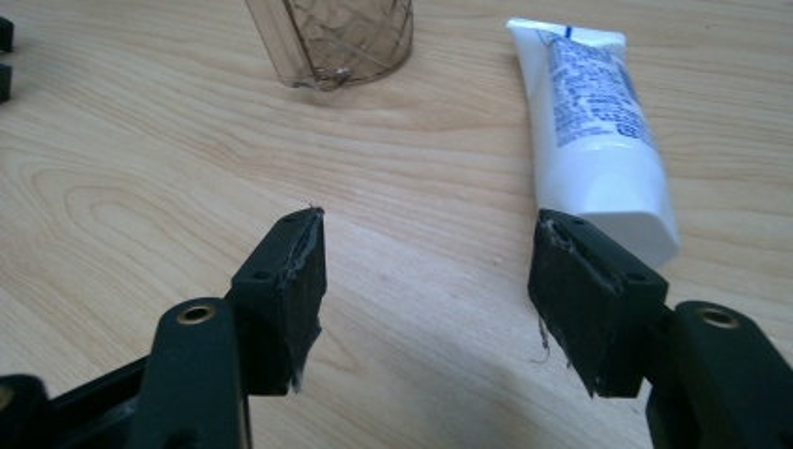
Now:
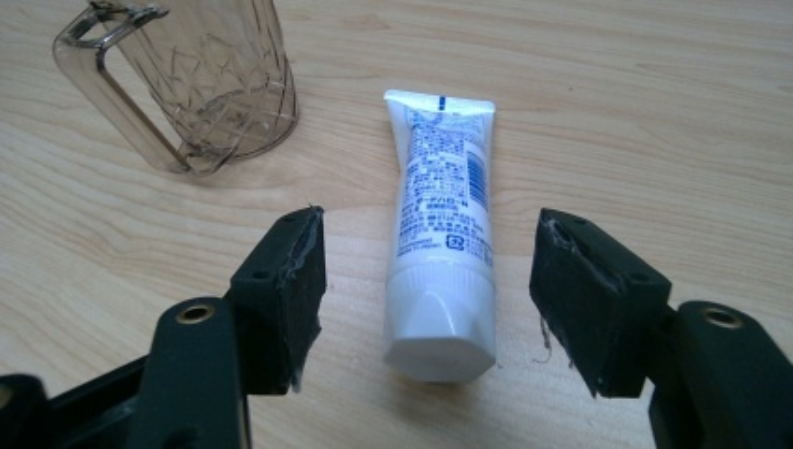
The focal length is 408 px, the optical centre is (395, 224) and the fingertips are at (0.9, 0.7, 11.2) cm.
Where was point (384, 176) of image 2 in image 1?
[507, 102]
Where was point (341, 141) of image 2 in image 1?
[458, 70]
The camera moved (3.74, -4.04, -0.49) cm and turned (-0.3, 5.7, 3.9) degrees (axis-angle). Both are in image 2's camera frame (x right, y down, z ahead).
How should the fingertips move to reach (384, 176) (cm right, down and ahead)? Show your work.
Match in image 1: (507, 102)
Lens distortion: small
Without the rotation = (507, 102) rotated by (0.3, -5.7, -3.9) degrees = (456, 96)
Shift in y = 96 − 176 = -80 px
Pixels from centre = 96 − 224 = -128 px
Depth = (focal length × move down − pixels from centre × move ahead) / shift = (408 × (-4.04) − (-128) × (-0.49)) / (-80) = (-1648.32 − 62.72) / (-80) = -1711.04 / (-80) = 21.4 cm
Right of the camera = (x − centre x) × depth / focal length = (384 − 395) × 21.4 / 408 = -0.6 cm
Down from the camera = (y − centre y) × depth / focal length = (176 − 224) × 21.4 / 408 = -2.5 cm
From the fingertips = (right, down, depth) − fingertips = (-0.6, -2.5, 21.4) − (0.9, 0.7, 11.2) = (-1.5, -3.2, 10.2) cm
If I closed now, would that point be between the fingertips? no
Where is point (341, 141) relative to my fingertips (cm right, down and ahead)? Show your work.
Match in image 1: (458, 70)
Lens distortion: small
Without the rotation = (458, 70) rotated by (0.3, -5.7, -3.9) degrees = (406, 66)
Shift in y = 66 − 141 = -75 px
Pixels from centre = 66 − 224 = -158 px
Depth = (focal length × move down − pixels from centre × move ahead) / shift = (408 × (-4.04) − (-158) × (-0.49)) / (-75) = (-1648.32 − 77.42) / (-75) = -1725.74 / (-75) = 23.0 cm
Right of the camera = (x − centre x) × depth / focal length = (341 − 395) × 23.0 / 408 = -3.0 cm
Down from the camera = (y − centre y) × depth / focal length = (141 − 224) × 23.0 / 408 = -4.7 cm
From the fingertips = (right, down, depth) − fingertips = (-3.0, -4.7, 23.0) − (0.9, 0.7, 11.2) = (-3.9, -5.4, 11.8) cm
If I closed now, would that point be between the fingertips? no
